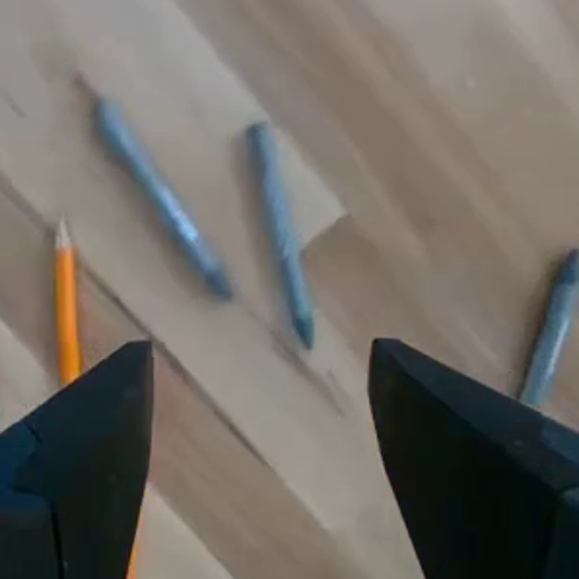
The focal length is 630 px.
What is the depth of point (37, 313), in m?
0.250
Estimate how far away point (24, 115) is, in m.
0.238
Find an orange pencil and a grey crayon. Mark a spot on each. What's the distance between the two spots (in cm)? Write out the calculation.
Orange pencil: pixel (67, 257), depth ~ 24.4 cm
Grey crayon: pixel (109, 121), depth ~ 23.7 cm
Gap in the image plane ~ 5.4 cm
Depth gap = 24.4 - 23.7 = 0.7 cm
Distance = sqrt(gap in the image plane**2 + depth gap**2) = sqrt(5.4**2 + 0.7**2) = 5.4 cm
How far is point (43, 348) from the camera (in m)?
0.253
